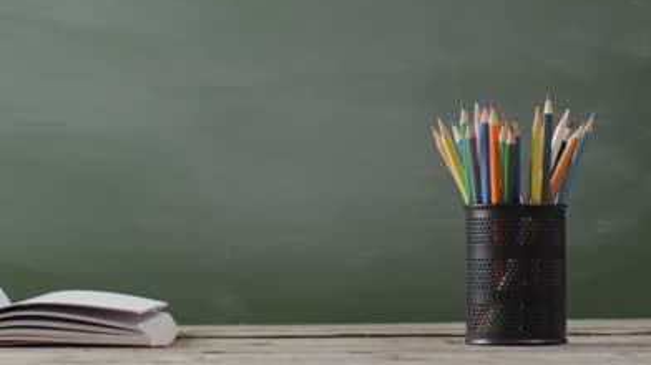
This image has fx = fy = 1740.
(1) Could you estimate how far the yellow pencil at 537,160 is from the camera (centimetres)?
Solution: approximately 126.4 cm
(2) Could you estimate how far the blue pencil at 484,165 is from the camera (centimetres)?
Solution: approximately 125.5 cm
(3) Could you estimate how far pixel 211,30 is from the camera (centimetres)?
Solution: approximately 157.2 cm
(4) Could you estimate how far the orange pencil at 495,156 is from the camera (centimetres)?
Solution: approximately 125.3 cm
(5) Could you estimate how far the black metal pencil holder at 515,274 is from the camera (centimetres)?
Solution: approximately 124.3 cm
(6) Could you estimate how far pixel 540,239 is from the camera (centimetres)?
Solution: approximately 124.7 cm
